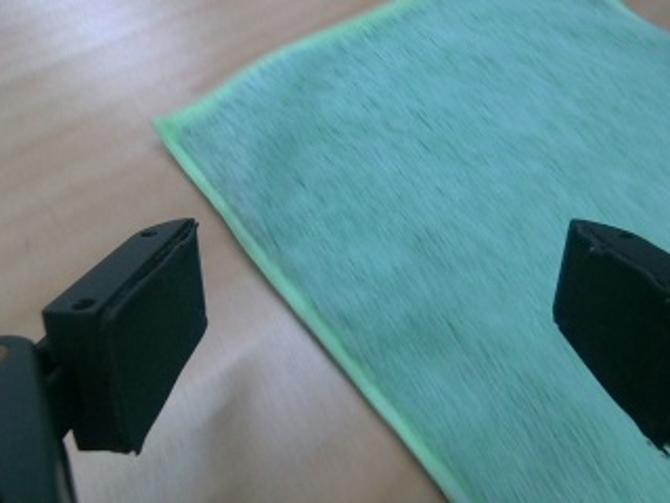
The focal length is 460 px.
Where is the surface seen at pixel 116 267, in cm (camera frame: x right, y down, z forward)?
(-3.8, 0.3, 8.0)

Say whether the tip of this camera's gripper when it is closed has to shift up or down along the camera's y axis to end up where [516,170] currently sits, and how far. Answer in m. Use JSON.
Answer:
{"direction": "up", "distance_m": 0.035}

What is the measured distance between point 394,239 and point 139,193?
0.304 ft

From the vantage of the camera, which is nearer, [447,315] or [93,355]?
[93,355]

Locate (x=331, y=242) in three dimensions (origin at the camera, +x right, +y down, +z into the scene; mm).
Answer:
(-1, -3, 160)

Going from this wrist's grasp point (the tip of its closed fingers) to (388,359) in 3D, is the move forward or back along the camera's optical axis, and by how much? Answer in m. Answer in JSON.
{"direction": "forward", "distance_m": 0.030}

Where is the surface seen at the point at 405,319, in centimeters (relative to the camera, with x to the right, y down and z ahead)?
(2.3, 2.2, 14.8)

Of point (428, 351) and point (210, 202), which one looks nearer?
point (428, 351)

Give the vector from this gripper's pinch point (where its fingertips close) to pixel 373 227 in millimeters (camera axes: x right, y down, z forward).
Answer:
(0, -11, 53)

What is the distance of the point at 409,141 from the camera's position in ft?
0.61

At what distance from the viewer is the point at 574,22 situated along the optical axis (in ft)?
0.77

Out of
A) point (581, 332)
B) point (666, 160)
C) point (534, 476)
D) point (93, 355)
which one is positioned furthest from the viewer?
point (666, 160)

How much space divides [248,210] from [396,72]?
0.322 feet

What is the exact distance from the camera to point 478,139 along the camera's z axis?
189 millimetres

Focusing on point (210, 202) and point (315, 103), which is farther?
point (315, 103)

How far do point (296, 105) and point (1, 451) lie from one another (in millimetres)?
163

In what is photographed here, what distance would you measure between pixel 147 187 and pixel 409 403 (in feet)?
0.38

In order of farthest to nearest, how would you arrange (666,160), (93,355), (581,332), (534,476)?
(666,160)
(534,476)
(581,332)
(93,355)

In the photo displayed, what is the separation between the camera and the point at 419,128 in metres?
0.19

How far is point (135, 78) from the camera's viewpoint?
19.2 cm

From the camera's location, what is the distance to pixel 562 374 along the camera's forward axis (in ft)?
0.47

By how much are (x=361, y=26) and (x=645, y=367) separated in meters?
0.20

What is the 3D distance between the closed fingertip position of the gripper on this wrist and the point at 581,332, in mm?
44

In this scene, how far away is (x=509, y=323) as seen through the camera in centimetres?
15.0

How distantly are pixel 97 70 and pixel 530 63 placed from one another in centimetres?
19.6

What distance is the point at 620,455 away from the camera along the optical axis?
5.17 inches

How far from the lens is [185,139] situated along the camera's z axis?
178mm
